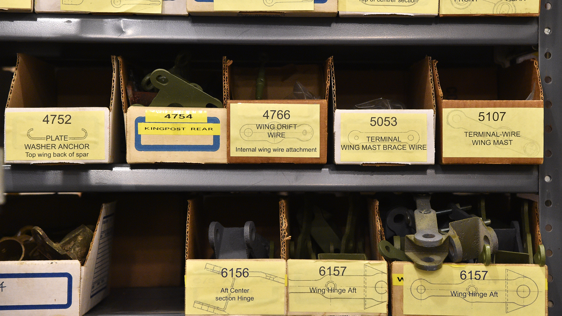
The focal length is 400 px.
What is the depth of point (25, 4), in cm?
41.3
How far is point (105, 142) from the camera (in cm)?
42.0
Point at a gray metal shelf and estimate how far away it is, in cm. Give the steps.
Pixel: (271, 180)
Endpoints: (4, 172), (535, 180)
Apparent size = √((535 - 4)² + (180 - 172)²) = 531 px
Physical size ≈ 56.7 cm
Distance = focal length · physical size / apparent size = 400 · 56.7 / 531 = 42.7 cm
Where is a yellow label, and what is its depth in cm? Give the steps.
Pixel: (474, 290)
Endpoints: (403, 291), (544, 290)
Apparent size = √((544 - 403)² + (291 - 290)²) = 141 px
Physical size ≈ 14.4 cm
Distance = focal length · physical size / apparent size = 400 · 14.4 / 141 = 40.9 cm
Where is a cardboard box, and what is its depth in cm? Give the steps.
Pixel: (236, 272)
Endpoints: (231, 313), (240, 195)
Apparent size = √((240 - 231)² + (313 - 195)²) = 118 px
Physical size ≈ 12.3 cm
Distance = focal length · physical size / apparent size = 400 · 12.3 / 118 = 41.7 cm
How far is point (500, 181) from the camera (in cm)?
42.5
